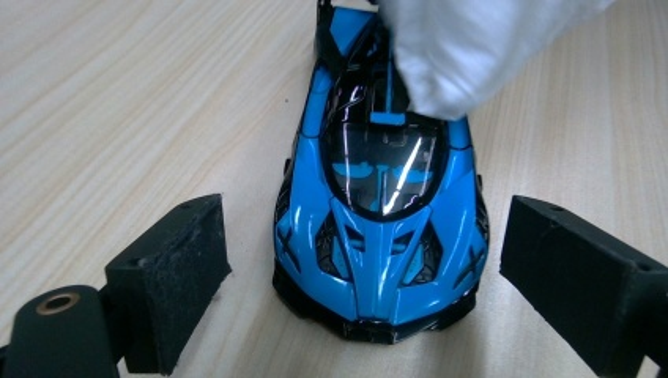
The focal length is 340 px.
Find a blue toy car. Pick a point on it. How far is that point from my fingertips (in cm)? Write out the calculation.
Where the fingertips would meet: pixel (363, 211), depth ≈ 11.4 cm
Blue toy car: pixel (382, 235), depth ≈ 10.4 cm
Forward = object depth - fingertip depth = 10.4 - 11.4 = -1.0 cm
Right of the fingertips ≈ 0.5 cm
Down from the fingertips ≈ 0.7 cm
Total distance = sqrt(forward^2 + right^2 + down^2) = sqrt((-1.0)^2 + 0.5^2 + 0.7^2) = 1.3 cm
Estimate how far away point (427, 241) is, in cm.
10.4
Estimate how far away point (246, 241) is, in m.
0.13
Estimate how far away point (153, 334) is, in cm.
6.4
